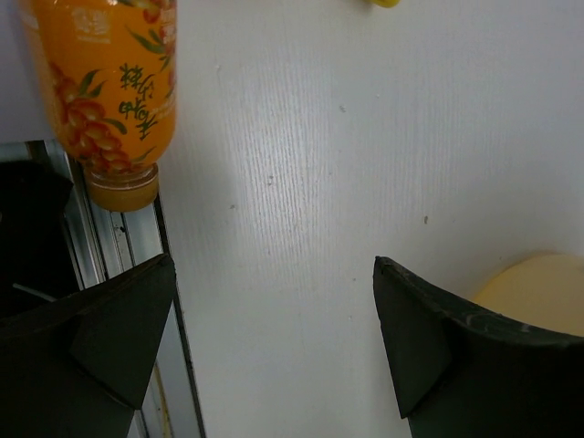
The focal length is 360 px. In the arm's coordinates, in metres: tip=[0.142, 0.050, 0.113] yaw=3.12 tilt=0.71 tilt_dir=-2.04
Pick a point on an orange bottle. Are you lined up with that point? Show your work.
Orange bottle: at (104, 57)
Where the gripper would land if lowered vertically: (223, 209)
Offset right in the image ≈ -0.058 m
Offset up in the image ≈ 0.082 m
Image right, in the arm's axes = (cos(yaw), sin(yaw)) = (cos(3.12), sin(3.12)) = (-1.000, 0.022)
Image up, in the arm's axes = (-sin(yaw), cos(yaw)) = (-0.022, -1.000)
Move = offset right × image right + offset up × image up = -0.058 × (-1.000, 0.022) + 0.082 × (-0.022, -1.000) = (0.056, -0.083) m
Target = tip + move = (0.142, 0.050) + (0.056, -0.083) = (0.198, -0.033) m
Distance to move = √(0.056² + (-0.083)²) = 0.100 m
Lined up (within 0.02 m)? 0.100 ≥ 0.02, so no
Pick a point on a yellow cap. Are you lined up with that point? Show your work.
Yellow cap: at (122, 193)
Where the gripper would land if lowered vertically: (223, 209)
Offset right in the image ≈ -0.061 m
Offset up in the image ≈ 0.019 m
Image right, in the arm's axes = (cos(yaw), sin(yaw)) = (cos(3.12), sin(3.12)) = (-1.000, 0.022)
Image up, in the arm's axes = (-sin(yaw), cos(yaw)) = (-0.022, -1.000)
Move = offset right × image right + offset up × image up = -0.061 × (-1.000, 0.022) + 0.019 × (-0.022, -1.000) = (0.061, -0.020) m
Target = tip + move = (0.142, 0.050) + (0.061, -0.020) = (0.203, 0.030) m
Distance to move = √(0.061² + (-0.020)²) = 0.064 m
Lined up (within 0.02 m)? 0.064 ≥ 0.02, so no
